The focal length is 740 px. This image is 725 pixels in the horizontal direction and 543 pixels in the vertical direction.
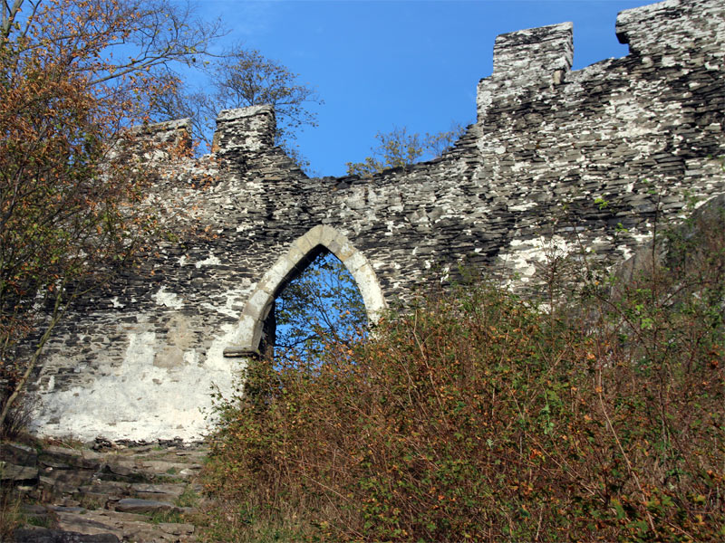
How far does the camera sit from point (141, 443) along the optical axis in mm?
9992

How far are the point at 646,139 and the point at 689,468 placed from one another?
20.1ft

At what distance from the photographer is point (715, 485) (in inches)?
120

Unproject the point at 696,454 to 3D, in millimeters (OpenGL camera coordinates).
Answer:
(1510, -830, -3326)

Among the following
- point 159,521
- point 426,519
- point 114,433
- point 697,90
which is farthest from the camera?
point 114,433

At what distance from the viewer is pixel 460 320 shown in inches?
243

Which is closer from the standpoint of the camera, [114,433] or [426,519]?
[426,519]

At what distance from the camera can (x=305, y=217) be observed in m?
10.3

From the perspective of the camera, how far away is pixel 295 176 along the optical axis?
10.6 metres

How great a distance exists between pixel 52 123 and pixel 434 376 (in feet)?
16.3

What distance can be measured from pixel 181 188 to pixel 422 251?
160 inches

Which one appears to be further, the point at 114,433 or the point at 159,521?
the point at 114,433

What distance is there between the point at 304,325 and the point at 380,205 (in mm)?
7462

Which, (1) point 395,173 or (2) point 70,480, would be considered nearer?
(2) point 70,480

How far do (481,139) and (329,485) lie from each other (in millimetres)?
5406

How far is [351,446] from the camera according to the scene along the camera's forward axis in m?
5.82

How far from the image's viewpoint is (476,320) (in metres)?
5.93

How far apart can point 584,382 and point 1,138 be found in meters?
6.20

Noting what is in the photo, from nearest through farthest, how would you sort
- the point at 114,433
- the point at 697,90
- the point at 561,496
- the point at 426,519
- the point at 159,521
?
the point at 561,496
the point at 426,519
the point at 159,521
the point at 697,90
the point at 114,433

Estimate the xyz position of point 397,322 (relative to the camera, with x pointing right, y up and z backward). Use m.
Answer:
(0.32, -0.47, -6.74)

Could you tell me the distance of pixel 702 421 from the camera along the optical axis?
14.1ft

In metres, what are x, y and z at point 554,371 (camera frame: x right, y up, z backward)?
(1.27, -0.67, -4.89)

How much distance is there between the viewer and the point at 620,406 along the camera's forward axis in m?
4.26
